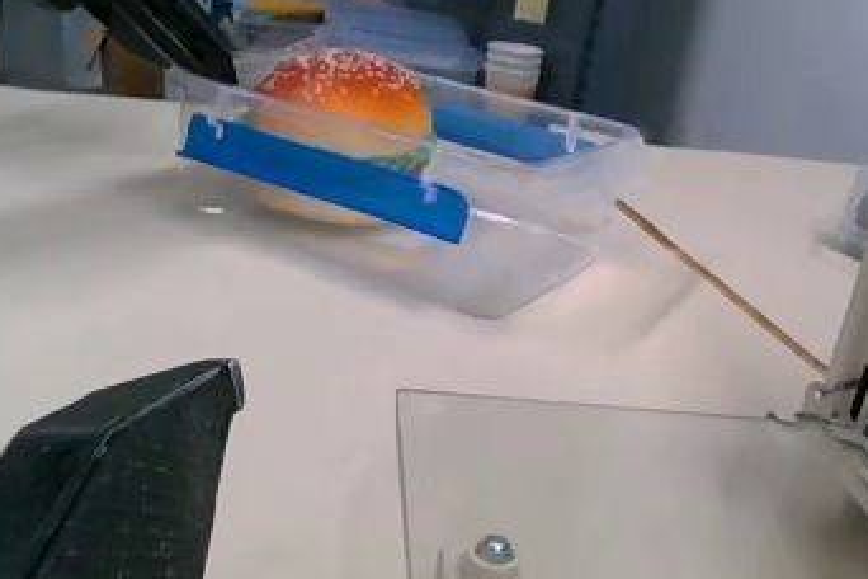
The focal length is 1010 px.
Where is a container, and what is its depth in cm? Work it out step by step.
Location: (503, 214)
Edge pixels: (182, 130), (599, 232)
Size in the image = √((599 − 182)² + (232 − 130)²) = 429 px
Actual size ≈ 20.0 cm
Distance = focal length × actual size ÷ size in the image = 1010 × 20.0 ÷ 429 = 47.1 cm
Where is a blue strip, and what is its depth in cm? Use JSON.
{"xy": [244, 151], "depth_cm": 41.9}
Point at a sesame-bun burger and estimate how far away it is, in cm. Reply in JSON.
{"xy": [364, 97], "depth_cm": 44.5}
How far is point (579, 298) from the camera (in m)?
0.469
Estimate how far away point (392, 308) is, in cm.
42.0
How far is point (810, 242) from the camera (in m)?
0.614
